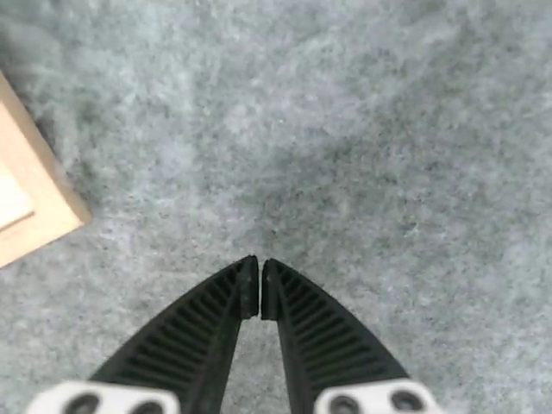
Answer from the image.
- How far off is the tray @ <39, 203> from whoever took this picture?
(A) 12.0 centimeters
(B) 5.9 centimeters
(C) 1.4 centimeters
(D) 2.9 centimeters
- (A)
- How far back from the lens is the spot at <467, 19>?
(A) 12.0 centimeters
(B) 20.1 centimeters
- (A)
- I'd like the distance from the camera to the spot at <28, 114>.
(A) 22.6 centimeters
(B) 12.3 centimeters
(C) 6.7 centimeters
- (B)
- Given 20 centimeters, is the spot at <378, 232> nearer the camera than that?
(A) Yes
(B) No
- (A)
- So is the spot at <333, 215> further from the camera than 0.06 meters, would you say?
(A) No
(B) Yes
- (B)
